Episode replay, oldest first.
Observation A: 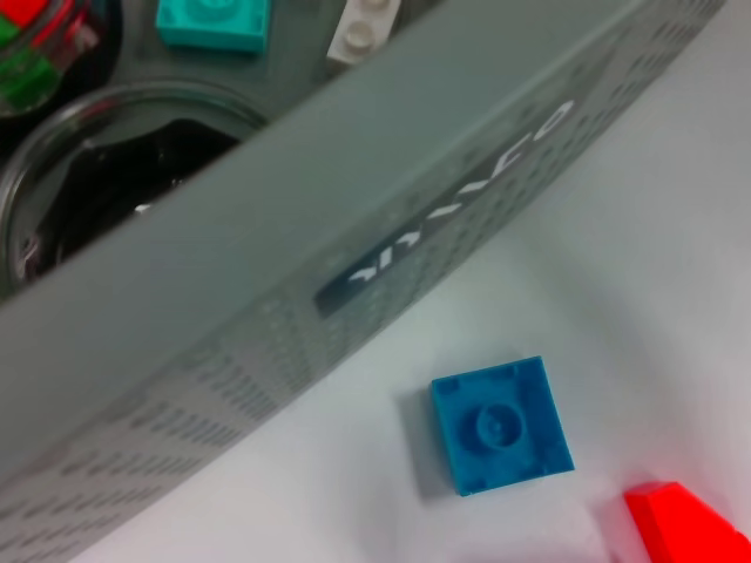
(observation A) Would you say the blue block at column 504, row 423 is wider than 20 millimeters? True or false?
True
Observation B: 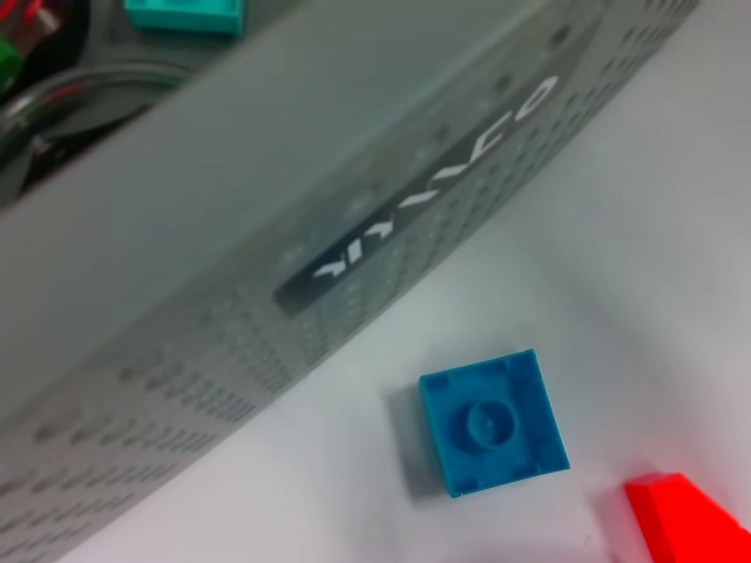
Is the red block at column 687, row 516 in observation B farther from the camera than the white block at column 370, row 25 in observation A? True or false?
False
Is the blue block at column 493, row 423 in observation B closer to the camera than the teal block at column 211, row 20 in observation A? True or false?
True
